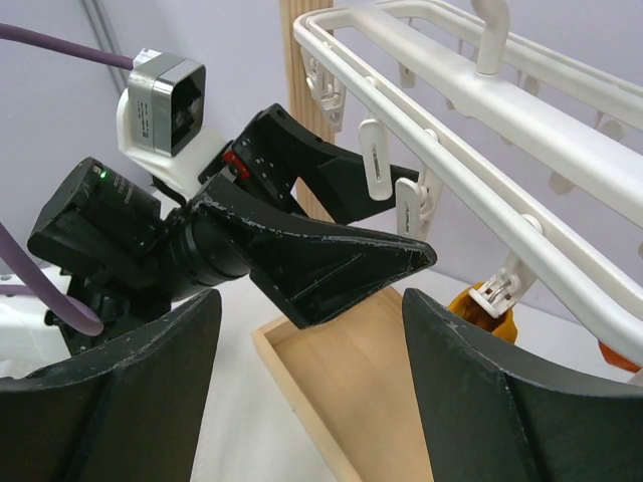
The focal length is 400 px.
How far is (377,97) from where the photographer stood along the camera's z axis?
20.5 cm

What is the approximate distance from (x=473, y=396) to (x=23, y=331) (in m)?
0.314

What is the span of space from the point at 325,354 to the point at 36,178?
2.364 feet

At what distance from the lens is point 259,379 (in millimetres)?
604

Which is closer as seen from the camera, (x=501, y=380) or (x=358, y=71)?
(x=501, y=380)

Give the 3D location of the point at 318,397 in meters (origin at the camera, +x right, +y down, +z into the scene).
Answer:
(-0.004, 0.222, 0.570)

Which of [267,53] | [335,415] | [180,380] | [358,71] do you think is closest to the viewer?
[180,380]

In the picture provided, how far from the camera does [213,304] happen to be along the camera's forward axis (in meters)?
0.136

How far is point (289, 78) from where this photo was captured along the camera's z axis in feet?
1.184

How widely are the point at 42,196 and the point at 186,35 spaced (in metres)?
0.477

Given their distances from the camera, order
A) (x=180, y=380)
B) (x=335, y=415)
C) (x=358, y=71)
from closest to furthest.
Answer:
(x=180, y=380), (x=358, y=71), (x=335, y=415)

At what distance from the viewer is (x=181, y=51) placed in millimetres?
760

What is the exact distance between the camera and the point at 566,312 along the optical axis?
25.44 inches

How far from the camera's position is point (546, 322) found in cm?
65.3

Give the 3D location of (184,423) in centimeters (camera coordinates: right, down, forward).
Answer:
(-3.7, 4.9, 10.7)

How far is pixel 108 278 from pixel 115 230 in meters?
0.039

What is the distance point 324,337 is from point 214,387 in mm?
185

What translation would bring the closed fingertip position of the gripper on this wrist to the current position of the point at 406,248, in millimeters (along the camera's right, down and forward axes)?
(47, -18, 52)

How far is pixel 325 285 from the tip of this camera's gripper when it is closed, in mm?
70

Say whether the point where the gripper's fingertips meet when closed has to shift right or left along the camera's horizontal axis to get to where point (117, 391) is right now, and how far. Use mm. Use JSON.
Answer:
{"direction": "left", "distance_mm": 33}

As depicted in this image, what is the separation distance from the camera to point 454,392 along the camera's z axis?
0.094 meters

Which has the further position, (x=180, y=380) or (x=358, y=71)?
(x=358, y=71)

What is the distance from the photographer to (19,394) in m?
0.050

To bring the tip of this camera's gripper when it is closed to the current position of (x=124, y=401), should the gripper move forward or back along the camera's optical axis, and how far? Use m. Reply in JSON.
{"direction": "back", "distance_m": 0.076}

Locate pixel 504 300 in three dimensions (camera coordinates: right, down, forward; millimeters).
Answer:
(78, 24, 166)

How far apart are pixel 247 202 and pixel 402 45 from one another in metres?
0.147
